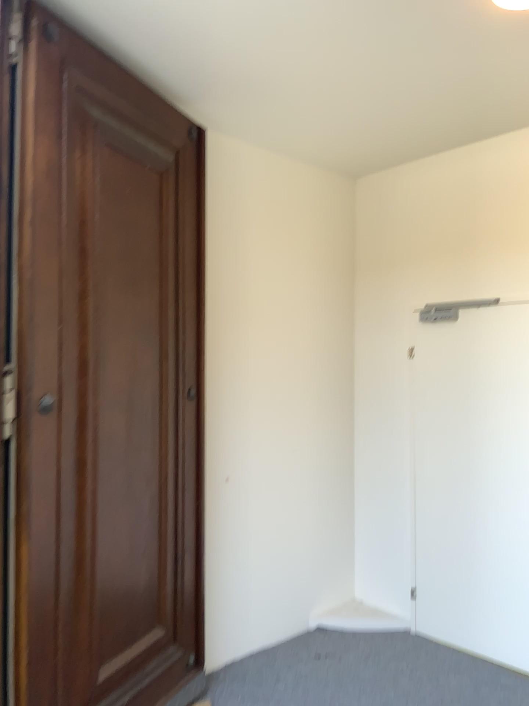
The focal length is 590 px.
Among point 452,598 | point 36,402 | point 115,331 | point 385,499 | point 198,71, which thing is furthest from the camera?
point 385,499

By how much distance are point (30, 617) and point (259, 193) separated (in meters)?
2.51

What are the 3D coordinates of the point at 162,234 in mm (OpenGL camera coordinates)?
(-454, 498, -2639)

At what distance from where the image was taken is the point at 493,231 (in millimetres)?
3355

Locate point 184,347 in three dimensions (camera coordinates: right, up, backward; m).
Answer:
(-0.37, -0.01, -2.78)

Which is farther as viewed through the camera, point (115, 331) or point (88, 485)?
point (115, 331)

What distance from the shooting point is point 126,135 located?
2.38 m

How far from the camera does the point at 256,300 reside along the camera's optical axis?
137 inches

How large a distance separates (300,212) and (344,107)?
0.87m

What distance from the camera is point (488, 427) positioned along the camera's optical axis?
3.33 meters

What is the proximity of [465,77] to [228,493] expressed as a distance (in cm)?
243

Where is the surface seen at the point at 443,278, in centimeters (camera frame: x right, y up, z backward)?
(110, 41, -358)

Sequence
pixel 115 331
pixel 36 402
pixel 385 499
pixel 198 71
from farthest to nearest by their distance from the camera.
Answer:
pixel 385 499 → pixel 198 71 → pixel 115 331 → pixel 36 402

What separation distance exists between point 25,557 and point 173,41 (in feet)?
6.52

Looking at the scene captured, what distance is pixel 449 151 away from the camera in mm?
3541

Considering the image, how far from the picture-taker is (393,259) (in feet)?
12.7

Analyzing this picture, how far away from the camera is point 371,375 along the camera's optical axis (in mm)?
3963

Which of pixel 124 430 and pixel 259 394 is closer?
pixel 124 430

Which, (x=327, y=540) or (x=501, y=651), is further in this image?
(x=327, y=540)

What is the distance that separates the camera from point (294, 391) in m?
3.69

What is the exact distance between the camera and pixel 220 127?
323 centimetres

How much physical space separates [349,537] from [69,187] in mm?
3015

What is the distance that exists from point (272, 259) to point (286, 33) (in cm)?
146
